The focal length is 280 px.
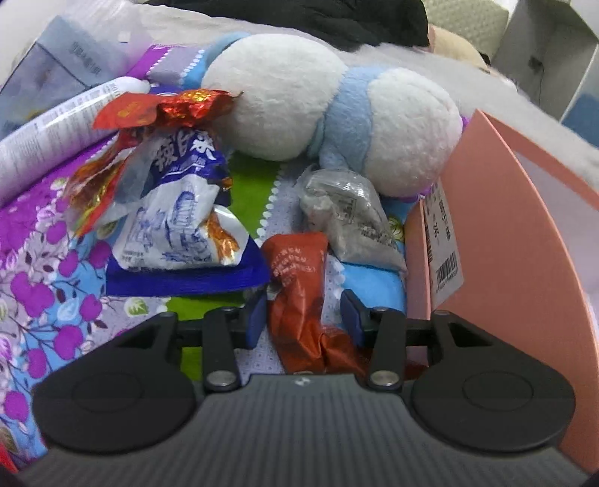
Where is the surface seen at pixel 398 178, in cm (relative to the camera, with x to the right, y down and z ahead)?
(7.2, -4.1, 20.2)

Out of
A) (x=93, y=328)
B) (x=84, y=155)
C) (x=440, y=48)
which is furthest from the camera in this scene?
(x=440, y=48)

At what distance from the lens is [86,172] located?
0.155 m

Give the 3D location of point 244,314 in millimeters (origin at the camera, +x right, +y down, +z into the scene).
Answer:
(-22, 31, 99)

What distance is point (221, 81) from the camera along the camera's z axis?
0.201m

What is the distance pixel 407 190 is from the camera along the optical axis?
21.0 cm

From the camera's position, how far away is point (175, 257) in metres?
0.146

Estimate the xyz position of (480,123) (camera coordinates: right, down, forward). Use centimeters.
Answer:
(10.6, -6.6, 13.5)

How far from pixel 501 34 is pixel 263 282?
2.047 metres

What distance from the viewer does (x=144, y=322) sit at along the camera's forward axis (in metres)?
0.078

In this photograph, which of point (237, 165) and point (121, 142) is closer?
point (121, 142)

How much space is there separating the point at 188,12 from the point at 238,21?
0.103 m

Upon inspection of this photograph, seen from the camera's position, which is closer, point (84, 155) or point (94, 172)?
point (94, 172)

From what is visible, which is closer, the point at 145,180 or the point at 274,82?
the point at 145,180

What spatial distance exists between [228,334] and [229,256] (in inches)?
3.00

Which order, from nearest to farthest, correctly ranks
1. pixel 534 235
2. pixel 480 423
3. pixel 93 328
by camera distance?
pixel 480 423, pixel 534 235, pixel 93 328

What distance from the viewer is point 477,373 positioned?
51 mm

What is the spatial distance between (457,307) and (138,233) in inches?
7.21

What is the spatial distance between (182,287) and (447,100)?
23.6 centimetres

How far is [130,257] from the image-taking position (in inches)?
5.83

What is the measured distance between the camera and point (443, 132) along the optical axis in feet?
0.586

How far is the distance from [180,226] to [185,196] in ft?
0.057

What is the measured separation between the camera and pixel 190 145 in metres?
0.155
